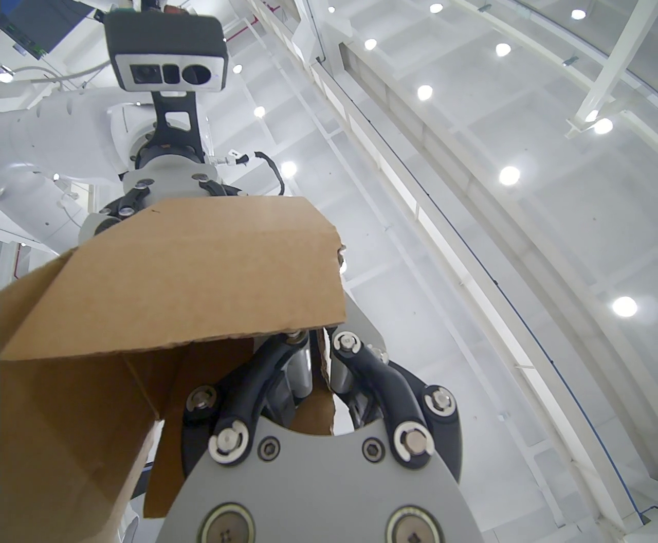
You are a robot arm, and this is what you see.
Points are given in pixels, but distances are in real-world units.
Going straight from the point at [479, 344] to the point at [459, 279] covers 0.94m.
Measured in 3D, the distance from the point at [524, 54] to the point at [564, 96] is 1.00m.
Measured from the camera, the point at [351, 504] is 0.05m away.
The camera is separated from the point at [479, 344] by 3.35m.
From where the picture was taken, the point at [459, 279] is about 3.47m away.
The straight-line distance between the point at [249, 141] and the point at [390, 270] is 4.33m.
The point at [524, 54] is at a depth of 3.42m.
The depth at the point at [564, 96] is 3.12m.
